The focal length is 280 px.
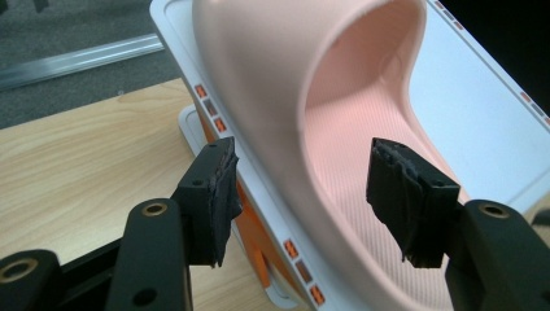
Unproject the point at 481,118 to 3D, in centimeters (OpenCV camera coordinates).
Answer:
(16.0, -2.9, 21.7)

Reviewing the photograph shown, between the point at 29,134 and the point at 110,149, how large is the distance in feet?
0.292

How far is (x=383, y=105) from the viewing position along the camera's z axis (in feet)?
0.668

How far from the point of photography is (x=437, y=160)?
19.3 cm

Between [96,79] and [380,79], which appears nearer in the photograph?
[380,79]

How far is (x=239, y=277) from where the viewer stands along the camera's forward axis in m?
0.297

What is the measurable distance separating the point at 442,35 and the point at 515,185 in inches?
5.32

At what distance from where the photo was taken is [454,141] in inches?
8.01

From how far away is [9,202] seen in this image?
28.3cm

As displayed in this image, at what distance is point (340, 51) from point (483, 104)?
0.129 m

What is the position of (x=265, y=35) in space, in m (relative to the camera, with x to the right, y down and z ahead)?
(-0.005, -0.061, 0.141)

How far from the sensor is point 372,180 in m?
0.106

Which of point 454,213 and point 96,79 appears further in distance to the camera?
point 96,79

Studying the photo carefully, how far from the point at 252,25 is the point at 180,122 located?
22.1cm

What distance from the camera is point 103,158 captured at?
31.6 cm

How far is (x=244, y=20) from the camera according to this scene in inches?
5.78

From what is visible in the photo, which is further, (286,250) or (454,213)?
(286,250)

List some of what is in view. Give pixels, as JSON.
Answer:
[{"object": "pink slipper", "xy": [292, 83]}]
